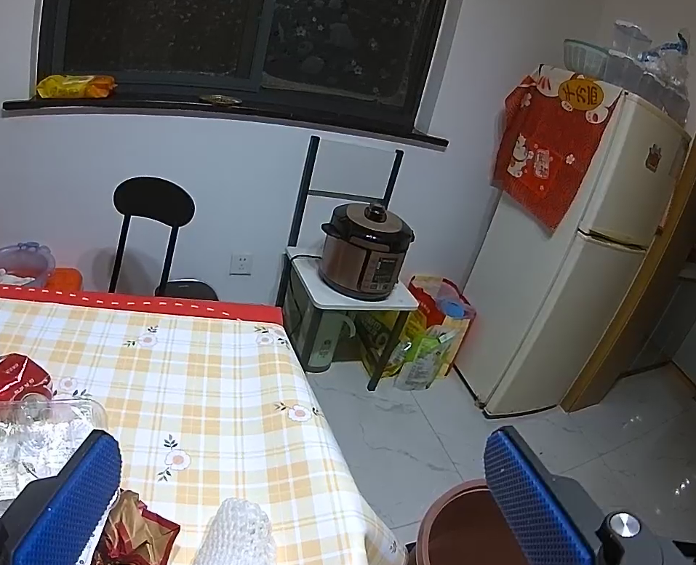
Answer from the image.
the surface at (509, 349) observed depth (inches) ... 65.6
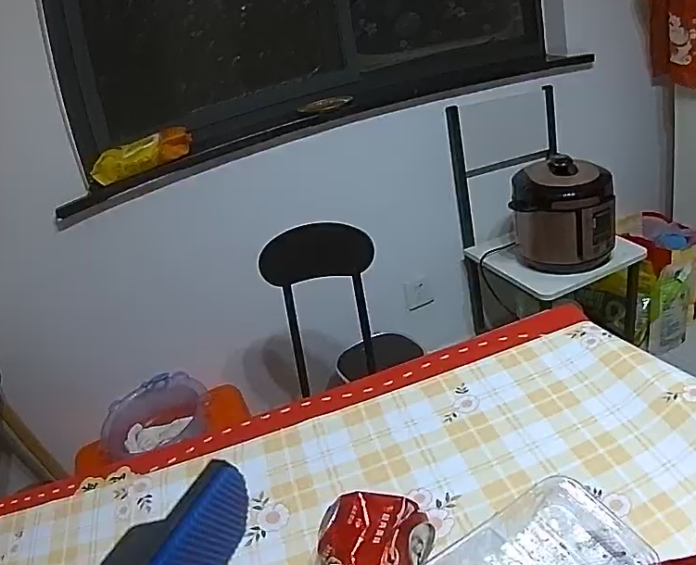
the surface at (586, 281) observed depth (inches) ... 54.0
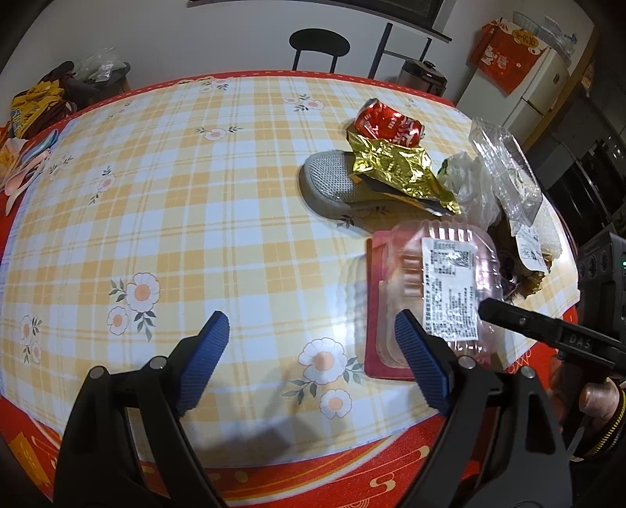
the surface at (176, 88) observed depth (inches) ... 13.6
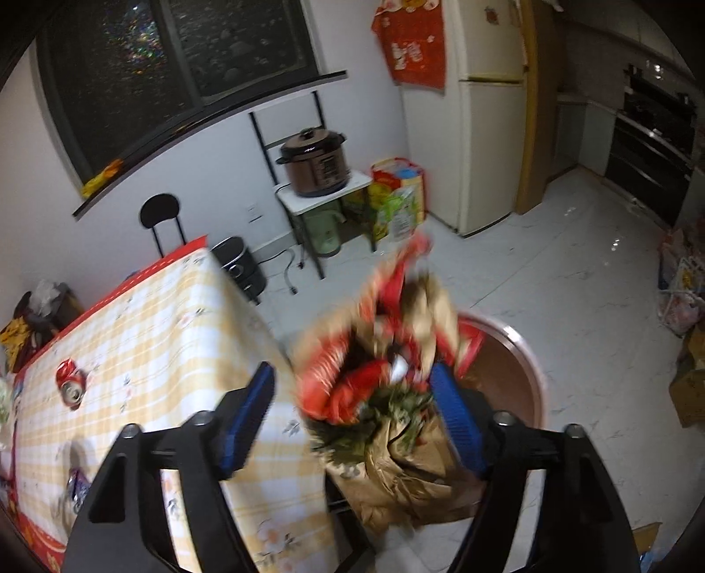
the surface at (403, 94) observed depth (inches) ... 44.8
